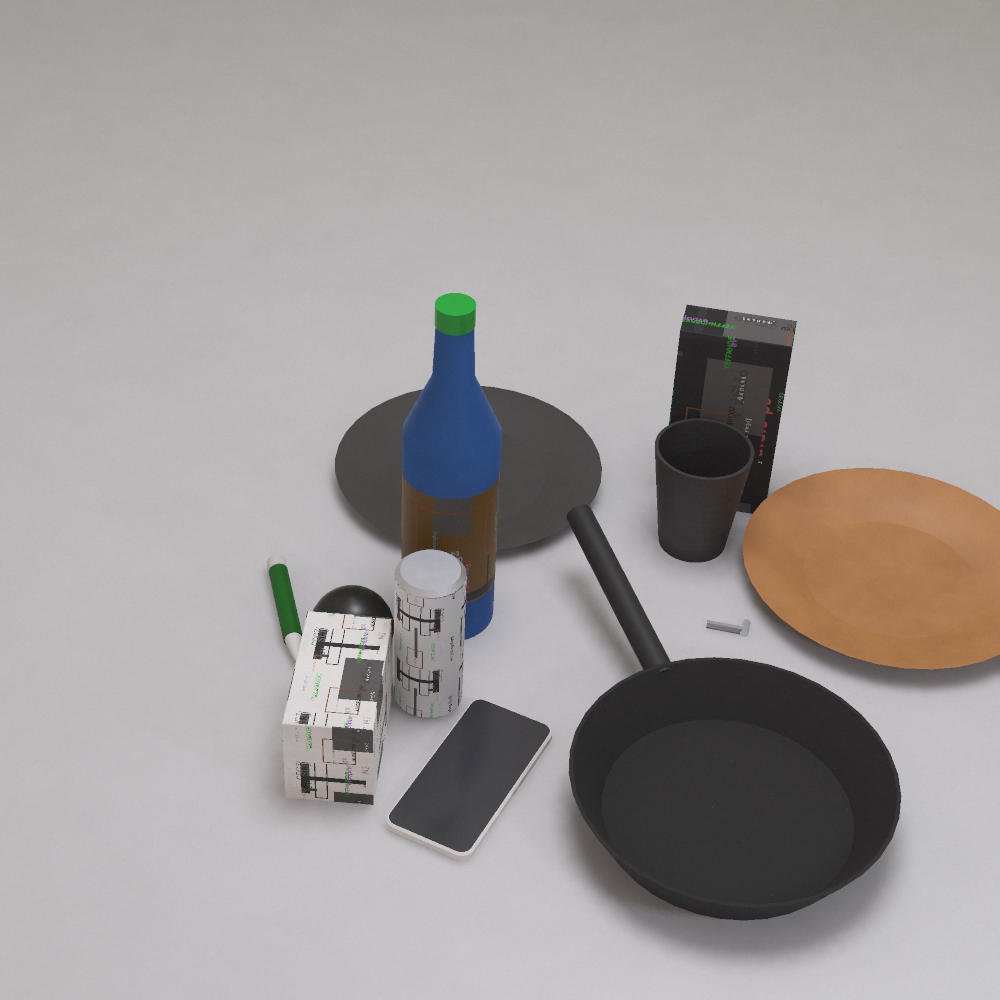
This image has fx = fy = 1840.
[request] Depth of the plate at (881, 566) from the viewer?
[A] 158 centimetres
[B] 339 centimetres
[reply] [A]
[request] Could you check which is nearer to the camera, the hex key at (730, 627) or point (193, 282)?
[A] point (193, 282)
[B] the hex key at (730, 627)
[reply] [B]
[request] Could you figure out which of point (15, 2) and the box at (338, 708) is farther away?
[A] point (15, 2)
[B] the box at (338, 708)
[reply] [A]
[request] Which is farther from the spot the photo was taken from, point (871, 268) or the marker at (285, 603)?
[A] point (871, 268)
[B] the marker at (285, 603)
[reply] [A]
